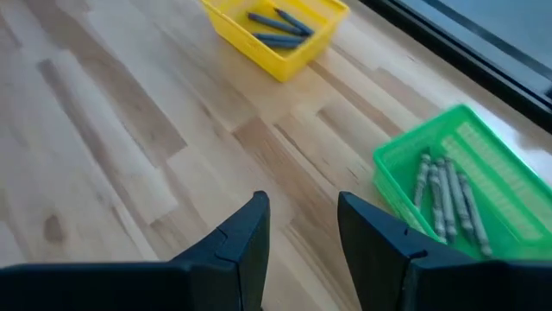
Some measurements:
(1) Is the yellow bin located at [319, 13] located on the left relative to the gripper in this image?
Solution: Nope
(2) What is the vertical displacement of the yellow bin from the gripper axis in the end effector's frame? Round it. Answer in a sentence.
Solution: Measured in the wrist cam image, the yellow bin's vertical distance from the end effector's aim line is 10 cm up.
(3) The grey crayon located at [260, 18], left or right of the fingertips, and how much? Round it. Answer in a sentence.
Solution: The side-to-side move that centers the gripper on the grey crayon located at [260, 18] is 4 cm to the left.
(4) How far in front of the end effector tip, along its axis, is the yellow bin? Round it. Answer in a sentence.
Solution: The approach-axis offset between the TCP and the yellow bin is 29 cm.
